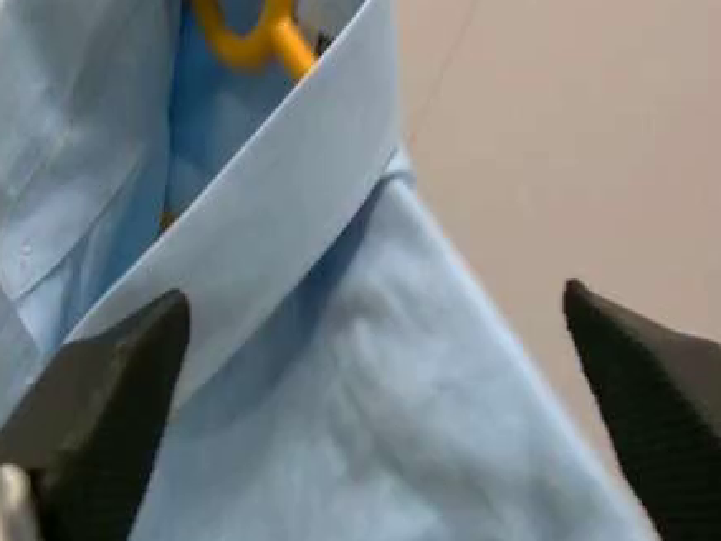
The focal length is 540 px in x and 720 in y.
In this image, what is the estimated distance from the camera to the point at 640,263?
0.62 metres

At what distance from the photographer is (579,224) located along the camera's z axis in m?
0.65

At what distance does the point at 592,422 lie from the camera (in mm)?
631

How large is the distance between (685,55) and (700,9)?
0.04 meters

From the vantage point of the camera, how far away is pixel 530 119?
2.197 feet

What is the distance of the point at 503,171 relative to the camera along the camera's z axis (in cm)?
68.1

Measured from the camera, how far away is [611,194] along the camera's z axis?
2.074ft

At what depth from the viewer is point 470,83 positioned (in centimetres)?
70.1

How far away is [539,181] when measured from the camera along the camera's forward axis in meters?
0.66

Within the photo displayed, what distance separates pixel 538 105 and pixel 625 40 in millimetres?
103

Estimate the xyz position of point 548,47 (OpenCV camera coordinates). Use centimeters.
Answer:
(22.3, -19.8, 66.5)

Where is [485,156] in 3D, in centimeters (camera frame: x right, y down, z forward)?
(15.6, -10.6, 69.1)

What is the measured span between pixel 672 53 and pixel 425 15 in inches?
11.36

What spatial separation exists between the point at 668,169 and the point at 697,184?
0.03 meters

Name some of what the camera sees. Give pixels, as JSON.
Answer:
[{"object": "collar", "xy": [227, 176]}]
